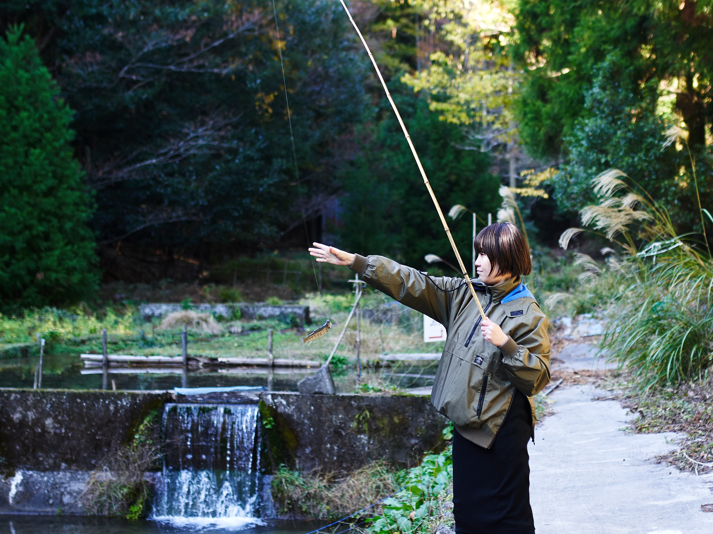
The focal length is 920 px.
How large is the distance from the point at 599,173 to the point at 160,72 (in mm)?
13291

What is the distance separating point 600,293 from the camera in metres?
12.2

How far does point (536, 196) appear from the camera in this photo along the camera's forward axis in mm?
27606

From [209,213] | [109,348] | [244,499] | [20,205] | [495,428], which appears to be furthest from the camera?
[209,213]

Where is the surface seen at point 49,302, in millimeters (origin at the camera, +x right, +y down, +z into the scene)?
(-6343, 745, 19568)

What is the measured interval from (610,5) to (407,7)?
2065 centimetres

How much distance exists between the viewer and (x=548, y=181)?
22670 millimetres

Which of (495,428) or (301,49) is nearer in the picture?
(495,428)

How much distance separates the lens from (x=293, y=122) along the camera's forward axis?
91.4 ft

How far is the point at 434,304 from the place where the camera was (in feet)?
12.1

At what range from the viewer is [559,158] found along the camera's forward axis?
19667mm

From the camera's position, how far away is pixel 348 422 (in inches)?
349

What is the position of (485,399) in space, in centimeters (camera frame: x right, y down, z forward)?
(48, 50, 337)

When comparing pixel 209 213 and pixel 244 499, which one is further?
pixel 209 213

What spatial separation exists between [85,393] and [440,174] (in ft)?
67.9

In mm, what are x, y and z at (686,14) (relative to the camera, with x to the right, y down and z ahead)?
(4615, -3523, 12616)

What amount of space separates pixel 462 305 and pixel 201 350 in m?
11.5

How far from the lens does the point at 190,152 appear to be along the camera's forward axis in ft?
78.2

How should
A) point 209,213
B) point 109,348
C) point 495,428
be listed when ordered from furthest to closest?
1. point 209,213
2. point 109,348
3. point 495,428

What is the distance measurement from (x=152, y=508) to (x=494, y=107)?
17286 millimetres

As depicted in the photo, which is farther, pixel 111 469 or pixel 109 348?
pixel 109 348

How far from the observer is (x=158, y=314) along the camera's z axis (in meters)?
19.6

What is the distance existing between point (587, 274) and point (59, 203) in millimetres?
11370
